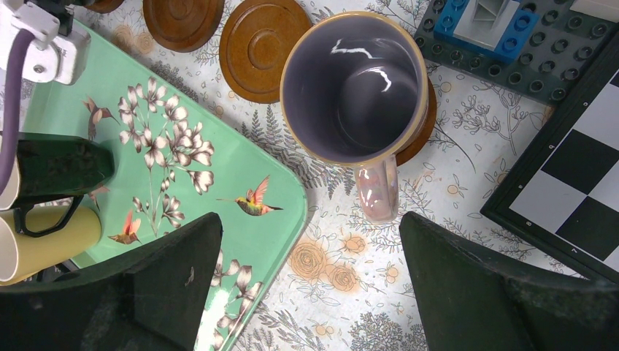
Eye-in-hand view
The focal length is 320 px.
distance from fingertips to the coaster at pixel (181, 21) (m)? 0.326 metres
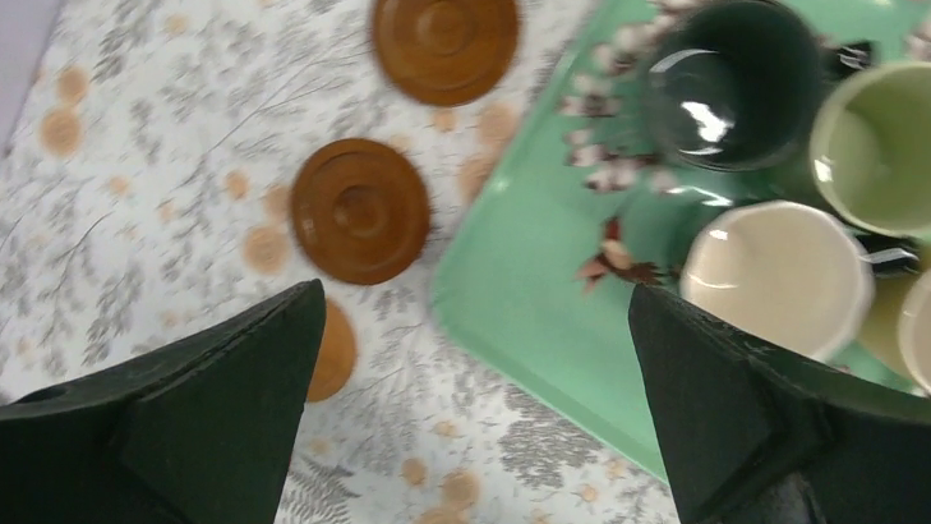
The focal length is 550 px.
distance from fingertips to the green tray at pixel (548, 334) (m)? 0.261 metres
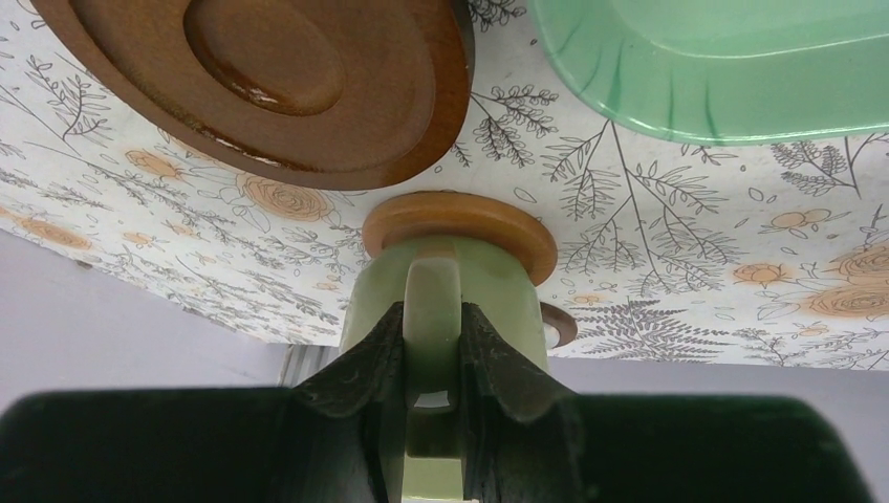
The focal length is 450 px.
distance from fingertips to the green tray at pixel (708, 72) (m)? 0.099 metres
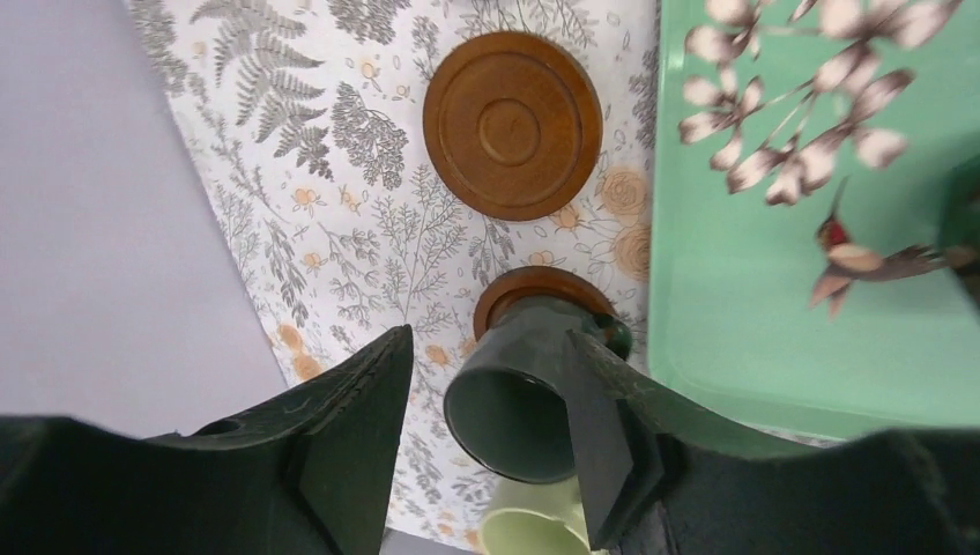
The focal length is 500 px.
distance from fingertips to the green tray at pixel (797, 370) (m)? 0.247 metres
